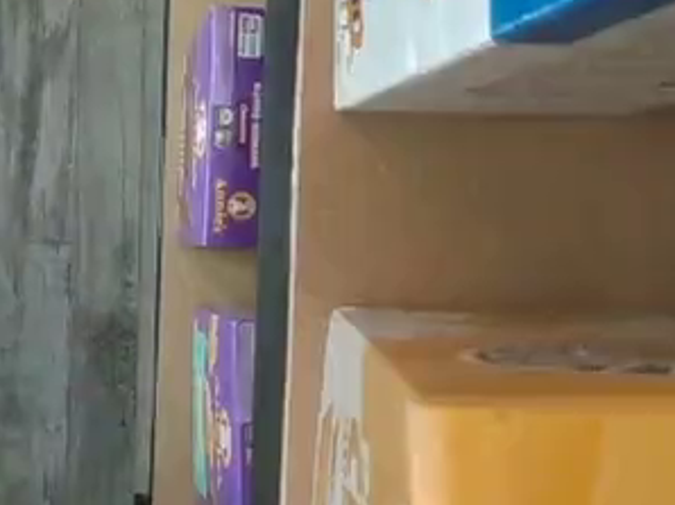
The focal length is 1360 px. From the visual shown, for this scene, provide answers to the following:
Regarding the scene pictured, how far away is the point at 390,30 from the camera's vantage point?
0.261m

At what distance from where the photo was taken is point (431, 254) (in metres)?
0.329

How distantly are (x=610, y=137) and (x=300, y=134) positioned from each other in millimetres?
78

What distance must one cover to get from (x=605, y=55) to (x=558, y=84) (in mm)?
49

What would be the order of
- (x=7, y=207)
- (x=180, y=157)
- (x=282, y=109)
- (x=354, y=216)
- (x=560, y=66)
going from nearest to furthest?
1. (x=560, y=66)
2. (x=354, y=216)
3. (x=282, y=109)
4. (x=180, y=157)
5. (x=7, y=207)

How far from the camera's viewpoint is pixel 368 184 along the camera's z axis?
326 millimetres

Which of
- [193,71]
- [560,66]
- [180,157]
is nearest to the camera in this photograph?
[560,66]

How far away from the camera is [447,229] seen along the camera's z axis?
0.329m

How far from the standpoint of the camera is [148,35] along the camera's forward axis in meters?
1.028

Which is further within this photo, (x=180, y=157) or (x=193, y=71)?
(x=180, y=157)

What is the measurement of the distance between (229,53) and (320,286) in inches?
18.25

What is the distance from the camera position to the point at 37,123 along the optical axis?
1014 mm

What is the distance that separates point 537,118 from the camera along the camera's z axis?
0.332 metres

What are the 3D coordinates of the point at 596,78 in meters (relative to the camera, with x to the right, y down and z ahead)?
(0.047, -0.031, 0.243)

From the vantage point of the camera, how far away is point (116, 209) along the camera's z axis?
1.025m

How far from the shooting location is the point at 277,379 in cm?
35.4

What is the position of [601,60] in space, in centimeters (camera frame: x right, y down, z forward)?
(4.2, -3.1, 21.5)

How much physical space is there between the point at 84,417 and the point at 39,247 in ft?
0.423

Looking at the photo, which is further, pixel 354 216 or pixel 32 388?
pixel 32 388

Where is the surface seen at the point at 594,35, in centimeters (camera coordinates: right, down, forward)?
(3.6, -3.0, 18.8)

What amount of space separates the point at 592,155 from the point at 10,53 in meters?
0.749

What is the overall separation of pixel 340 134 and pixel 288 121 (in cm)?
3.1

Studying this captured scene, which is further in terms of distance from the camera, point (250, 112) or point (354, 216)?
point (250, 112)
